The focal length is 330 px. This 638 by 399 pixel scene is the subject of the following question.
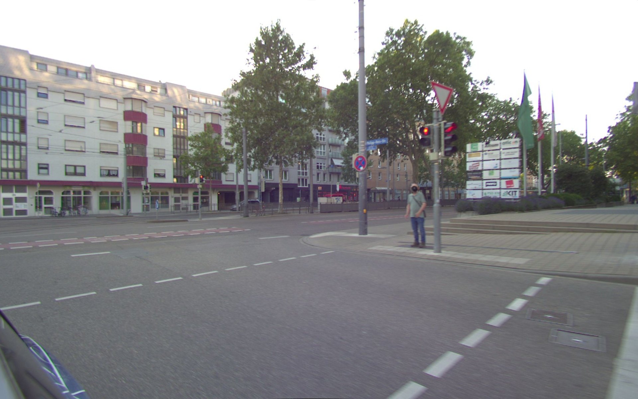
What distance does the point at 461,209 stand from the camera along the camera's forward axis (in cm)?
1761

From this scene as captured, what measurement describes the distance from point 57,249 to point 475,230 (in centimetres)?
1367

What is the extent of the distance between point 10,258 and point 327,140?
60.8 m

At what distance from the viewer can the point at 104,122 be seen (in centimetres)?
4078

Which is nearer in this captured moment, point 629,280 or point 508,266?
point 629,280

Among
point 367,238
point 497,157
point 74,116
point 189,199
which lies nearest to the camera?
point 367,238

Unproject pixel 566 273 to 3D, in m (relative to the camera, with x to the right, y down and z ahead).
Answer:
(4.38, 1.26, 5.75)

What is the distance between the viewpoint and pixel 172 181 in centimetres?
4646

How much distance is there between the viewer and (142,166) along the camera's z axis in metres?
42.9

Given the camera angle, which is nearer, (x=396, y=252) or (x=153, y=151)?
(x=396, y=252)

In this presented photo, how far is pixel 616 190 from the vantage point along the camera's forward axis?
47.6 metres

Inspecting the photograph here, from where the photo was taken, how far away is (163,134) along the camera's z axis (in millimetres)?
45660

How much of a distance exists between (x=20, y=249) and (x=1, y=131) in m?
34.5

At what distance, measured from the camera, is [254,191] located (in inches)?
2177

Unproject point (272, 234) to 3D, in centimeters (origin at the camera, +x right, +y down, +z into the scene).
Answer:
(-191, 160, 1532)

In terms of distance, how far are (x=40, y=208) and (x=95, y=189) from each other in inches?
248

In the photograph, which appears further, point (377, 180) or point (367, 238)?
point (377, 180)

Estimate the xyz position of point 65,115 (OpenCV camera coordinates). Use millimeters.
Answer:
(-28577, -9282, 38123)

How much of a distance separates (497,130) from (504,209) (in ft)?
154

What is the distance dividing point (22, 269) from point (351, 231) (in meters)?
11.9

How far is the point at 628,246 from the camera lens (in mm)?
7357

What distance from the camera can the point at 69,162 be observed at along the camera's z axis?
38335mm

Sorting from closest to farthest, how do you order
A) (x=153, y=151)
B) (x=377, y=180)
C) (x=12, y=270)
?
(x=12, y=270) → (x=153, y=151) → (x=377, y=180)
